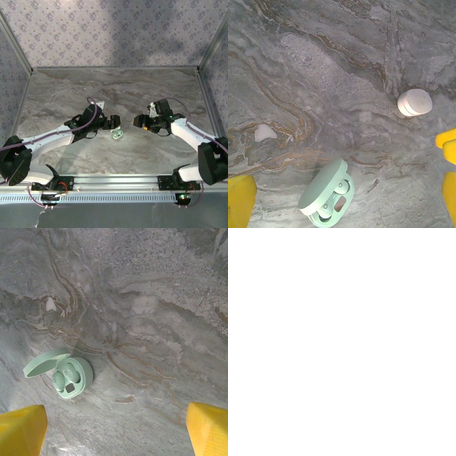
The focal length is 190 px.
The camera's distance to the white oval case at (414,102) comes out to 28.1 centimetres.
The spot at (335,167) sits 17.4 centimetres from the camera.
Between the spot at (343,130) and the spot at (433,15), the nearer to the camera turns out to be the spot at (343,130).
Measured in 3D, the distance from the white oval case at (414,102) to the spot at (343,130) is 12.1 centimetres.
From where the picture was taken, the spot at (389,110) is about 28.8 centimetres away.
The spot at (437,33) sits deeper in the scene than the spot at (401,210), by 17.5 centimetres.
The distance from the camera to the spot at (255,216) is 17.2 centimetres.
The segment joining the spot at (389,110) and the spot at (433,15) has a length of 31.6 centimetres.
